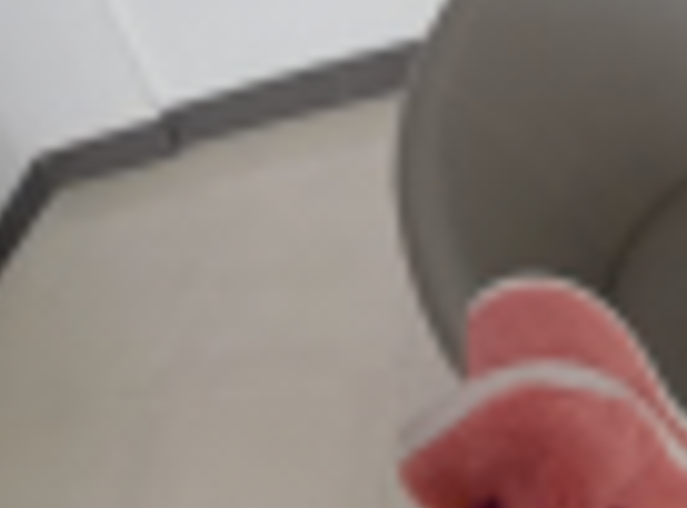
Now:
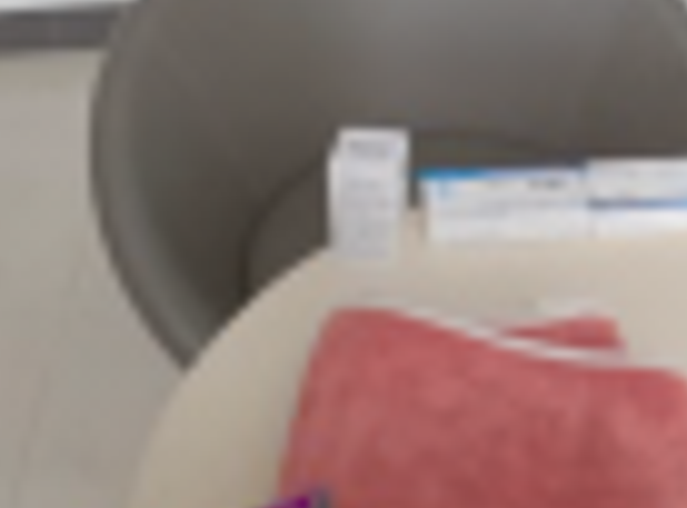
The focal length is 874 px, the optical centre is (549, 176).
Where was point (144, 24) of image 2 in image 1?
[440, 70]
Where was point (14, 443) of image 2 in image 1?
out of view
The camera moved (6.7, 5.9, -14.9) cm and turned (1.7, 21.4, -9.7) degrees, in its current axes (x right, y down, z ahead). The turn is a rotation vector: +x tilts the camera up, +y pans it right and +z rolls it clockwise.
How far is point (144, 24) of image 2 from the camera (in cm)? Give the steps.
In image 1: (440, 70)
Lens distortion: too large to triangulate
Estimated depth: about 97.8 cm
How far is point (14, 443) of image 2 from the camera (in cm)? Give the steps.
In image 1: out of view, so can't triangulate
Estimated depth: about 122.6 cm
